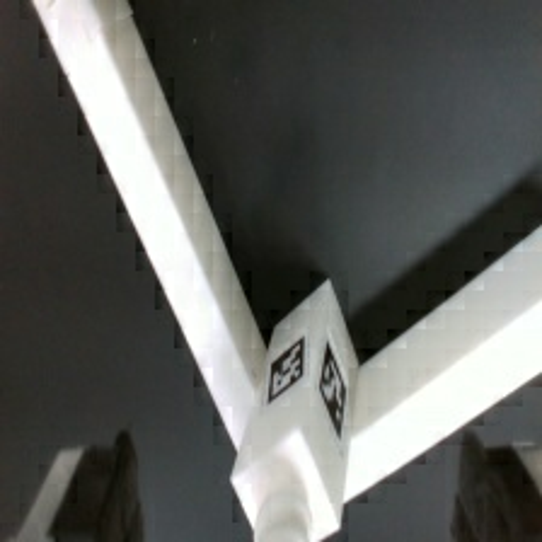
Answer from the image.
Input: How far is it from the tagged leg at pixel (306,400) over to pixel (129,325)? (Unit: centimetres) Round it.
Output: 12 centimeters
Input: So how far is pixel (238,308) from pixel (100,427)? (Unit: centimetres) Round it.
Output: 11 centimeters
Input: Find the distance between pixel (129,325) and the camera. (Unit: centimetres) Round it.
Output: 23 centimeters
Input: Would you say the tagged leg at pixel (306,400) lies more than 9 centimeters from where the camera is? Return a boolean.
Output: true
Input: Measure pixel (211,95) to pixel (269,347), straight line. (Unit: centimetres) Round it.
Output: 8 centimeters
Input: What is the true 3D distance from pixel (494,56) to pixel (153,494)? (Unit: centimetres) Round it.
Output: 24 centimeters
